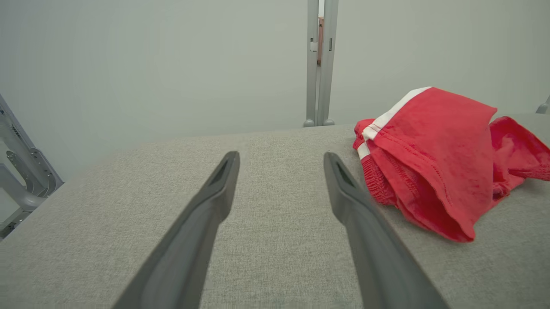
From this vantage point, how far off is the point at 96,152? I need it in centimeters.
75.9 cm
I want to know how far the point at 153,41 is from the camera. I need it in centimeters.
59.2 cm
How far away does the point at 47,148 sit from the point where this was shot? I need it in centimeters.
73.3 cm
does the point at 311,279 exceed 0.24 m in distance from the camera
Nope
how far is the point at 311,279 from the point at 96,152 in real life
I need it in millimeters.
906 mm
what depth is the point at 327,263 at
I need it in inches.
7.4 in
